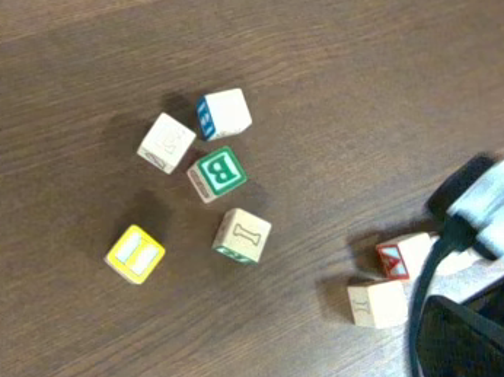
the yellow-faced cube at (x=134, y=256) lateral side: Left.
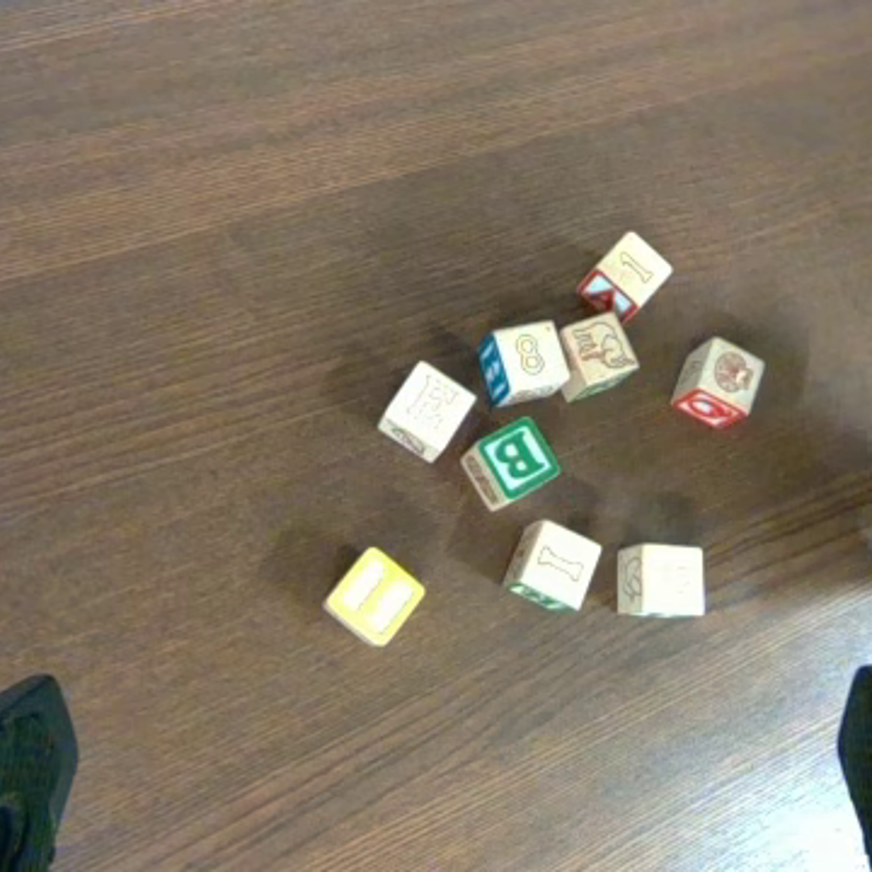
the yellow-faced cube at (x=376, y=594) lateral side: Left.
